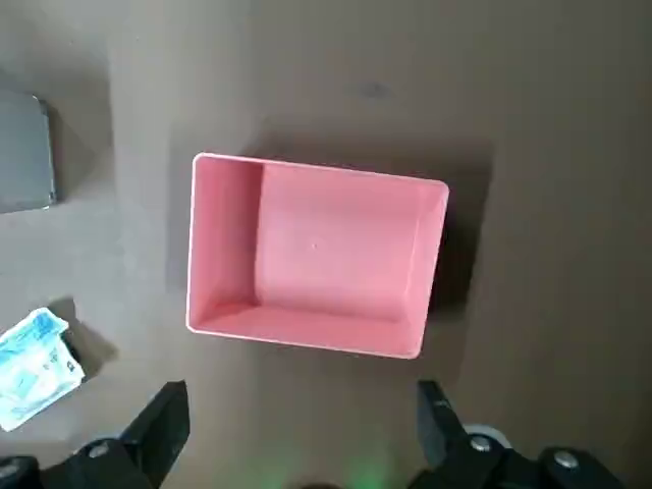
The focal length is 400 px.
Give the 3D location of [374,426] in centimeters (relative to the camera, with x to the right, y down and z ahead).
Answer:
(8.0, 30.8, 67.1)

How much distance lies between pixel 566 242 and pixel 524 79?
0.249m

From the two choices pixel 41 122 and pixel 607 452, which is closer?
pixel 41 122

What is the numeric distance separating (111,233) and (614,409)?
867mm

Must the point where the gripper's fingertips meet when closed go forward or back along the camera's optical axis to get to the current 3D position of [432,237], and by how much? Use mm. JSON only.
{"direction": "forward", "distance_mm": 367}

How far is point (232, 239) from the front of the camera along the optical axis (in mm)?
605

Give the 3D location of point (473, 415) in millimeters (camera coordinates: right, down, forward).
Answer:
(246, 285, 660)

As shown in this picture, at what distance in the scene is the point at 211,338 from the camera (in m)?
0.649

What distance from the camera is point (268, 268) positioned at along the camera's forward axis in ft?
2.028

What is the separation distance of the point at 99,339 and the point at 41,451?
257 millimetres

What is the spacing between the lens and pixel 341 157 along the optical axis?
0.581 m

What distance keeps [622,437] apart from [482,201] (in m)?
0.475

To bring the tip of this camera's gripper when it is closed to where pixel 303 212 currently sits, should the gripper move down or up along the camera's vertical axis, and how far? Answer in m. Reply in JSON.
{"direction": "up", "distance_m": 0.106}

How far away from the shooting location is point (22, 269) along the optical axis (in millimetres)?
638

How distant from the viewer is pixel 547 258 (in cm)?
60.1

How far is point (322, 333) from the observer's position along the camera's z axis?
1.844ft

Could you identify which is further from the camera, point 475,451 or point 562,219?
point 562,219

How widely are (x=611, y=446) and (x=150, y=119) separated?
91.4 cm

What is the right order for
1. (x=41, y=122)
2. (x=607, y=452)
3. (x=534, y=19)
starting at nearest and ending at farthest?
1. (x=534, y=19)
2. (x=41, y=122)
3. (x=607, y=452)

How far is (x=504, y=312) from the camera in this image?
0.621 m

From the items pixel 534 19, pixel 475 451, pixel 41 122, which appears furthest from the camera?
pixel 41 122

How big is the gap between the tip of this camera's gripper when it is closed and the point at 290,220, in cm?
45.8

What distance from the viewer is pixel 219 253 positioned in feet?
1.955

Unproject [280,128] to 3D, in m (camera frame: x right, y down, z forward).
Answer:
(-0.068, -0.172, 0.576)

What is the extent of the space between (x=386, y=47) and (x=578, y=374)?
0.593 m

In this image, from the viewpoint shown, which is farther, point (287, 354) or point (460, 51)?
point (287, 354)

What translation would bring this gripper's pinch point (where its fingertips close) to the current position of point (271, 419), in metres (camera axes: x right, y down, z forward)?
(-0.087, 0.243, 0.520)
